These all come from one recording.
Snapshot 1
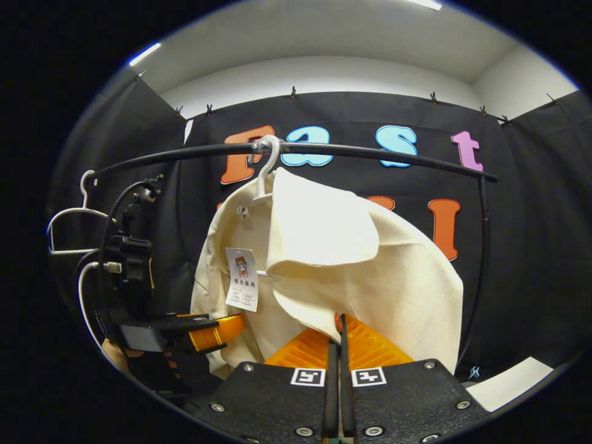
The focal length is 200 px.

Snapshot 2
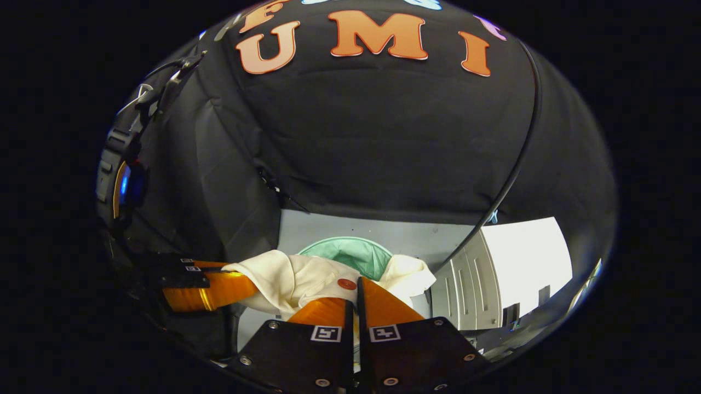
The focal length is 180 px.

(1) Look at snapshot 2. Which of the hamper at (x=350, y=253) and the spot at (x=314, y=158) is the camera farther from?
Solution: The spot at (x=314, y=158)
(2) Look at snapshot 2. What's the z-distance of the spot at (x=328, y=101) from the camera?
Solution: 66.4 centimetres
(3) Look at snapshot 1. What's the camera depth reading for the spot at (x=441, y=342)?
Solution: 8.7 centimetres
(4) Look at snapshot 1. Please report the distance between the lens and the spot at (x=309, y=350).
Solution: 8.9 centimetres
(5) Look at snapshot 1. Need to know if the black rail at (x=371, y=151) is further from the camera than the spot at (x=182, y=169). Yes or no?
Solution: No
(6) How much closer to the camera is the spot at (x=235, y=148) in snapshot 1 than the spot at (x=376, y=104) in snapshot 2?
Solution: 39.1 centimetres
